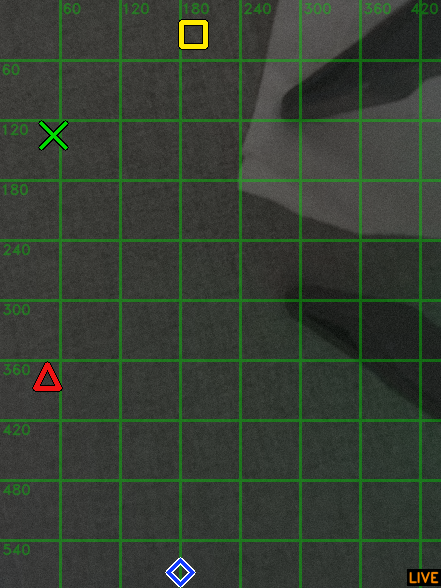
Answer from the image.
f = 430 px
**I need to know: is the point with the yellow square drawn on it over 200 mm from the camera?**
No

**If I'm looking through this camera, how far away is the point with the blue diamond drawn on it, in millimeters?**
117

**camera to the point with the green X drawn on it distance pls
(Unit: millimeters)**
104

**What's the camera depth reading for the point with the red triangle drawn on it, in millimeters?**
114

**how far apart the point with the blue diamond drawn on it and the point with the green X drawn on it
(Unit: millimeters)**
112

